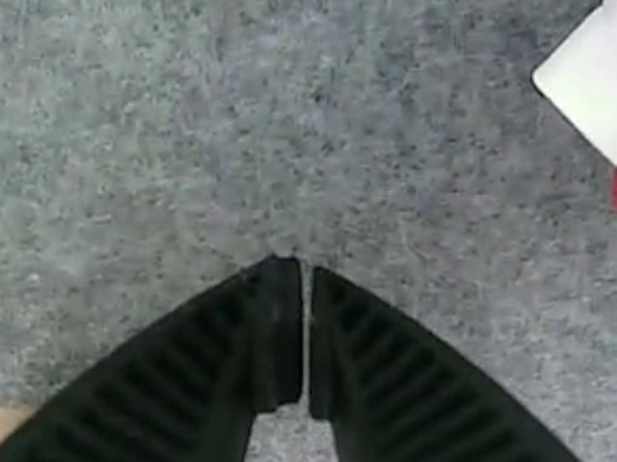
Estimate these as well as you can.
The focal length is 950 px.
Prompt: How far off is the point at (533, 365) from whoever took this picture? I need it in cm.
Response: 25.1 centimetres, roughly.

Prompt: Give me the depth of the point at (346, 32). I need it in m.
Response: 0.208 metres, roughly.

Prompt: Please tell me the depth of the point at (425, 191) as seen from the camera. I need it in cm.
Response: That's 22.7 centimetres.

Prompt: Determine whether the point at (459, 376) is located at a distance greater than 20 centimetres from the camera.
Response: No.

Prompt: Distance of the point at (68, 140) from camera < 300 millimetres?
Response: Yes.

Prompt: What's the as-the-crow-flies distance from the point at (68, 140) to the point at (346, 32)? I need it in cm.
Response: Around 7.1 centimetres, point to point.

